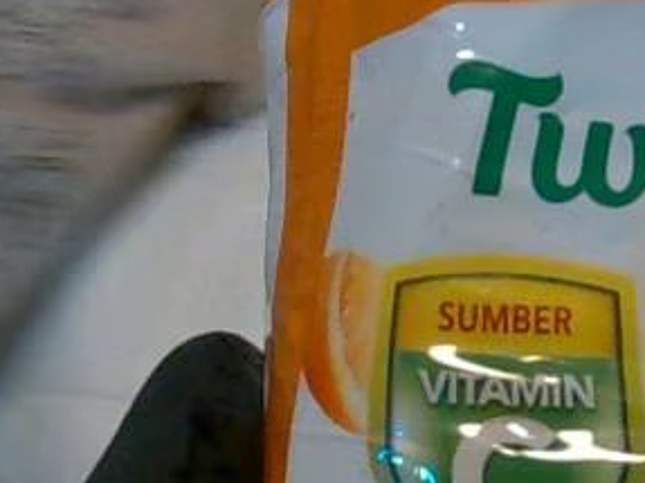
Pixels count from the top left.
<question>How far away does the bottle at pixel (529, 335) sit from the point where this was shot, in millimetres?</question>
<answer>Somewhere near 63 mm.</answer>
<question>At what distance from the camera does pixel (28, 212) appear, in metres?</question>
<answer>Depth: 0.34 m.</answer>
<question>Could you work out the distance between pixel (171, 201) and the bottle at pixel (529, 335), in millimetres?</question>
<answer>About 330 mm.</answer>
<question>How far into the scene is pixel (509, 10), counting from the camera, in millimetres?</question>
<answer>I'd estimate 65 mm.</answer>
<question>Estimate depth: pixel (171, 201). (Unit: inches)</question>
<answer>Pixel (171, 201) sits about 15 in away.</answer>
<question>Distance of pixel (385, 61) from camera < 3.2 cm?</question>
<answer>no</answer>
